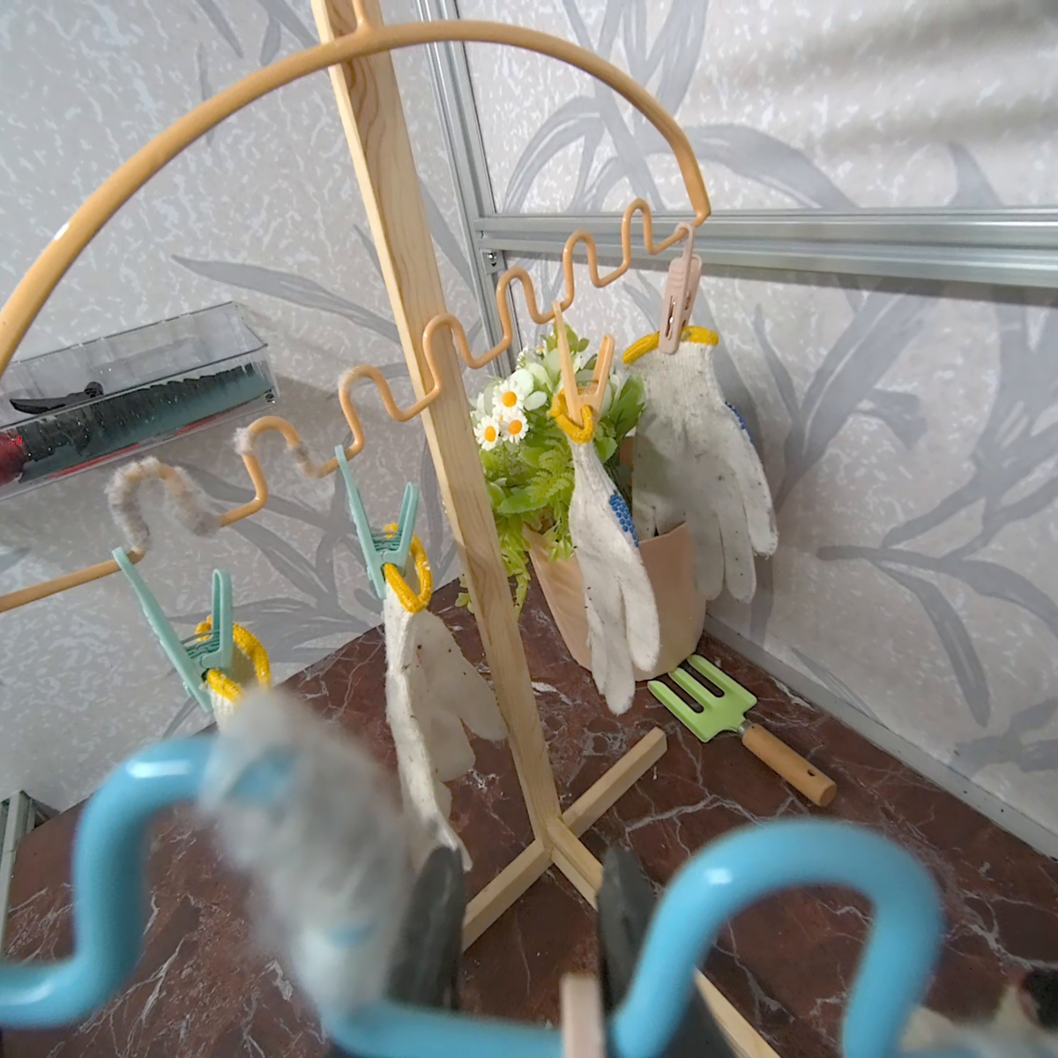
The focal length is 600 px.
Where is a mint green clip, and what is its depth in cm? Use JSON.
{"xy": [382, 548], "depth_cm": 29.1}
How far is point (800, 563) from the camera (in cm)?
56.2
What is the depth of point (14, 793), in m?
0.681
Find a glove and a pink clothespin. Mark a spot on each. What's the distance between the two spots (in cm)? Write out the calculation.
Glove: pixel (699, 479), depth: about 45.7 cm
Pink clothespin: pixel (688, 266), depth: about 38.1 cm
Gap across the image: about 12.4 cm
Depth gap = 45.7 - 38.1 = 7.6 cm
Straight-line distance = sqrt(gap across the image^2 + depth gap^2) = sqrt(12.4^2 + 7.6^2) = 14.5 cm
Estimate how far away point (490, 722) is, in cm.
41.5
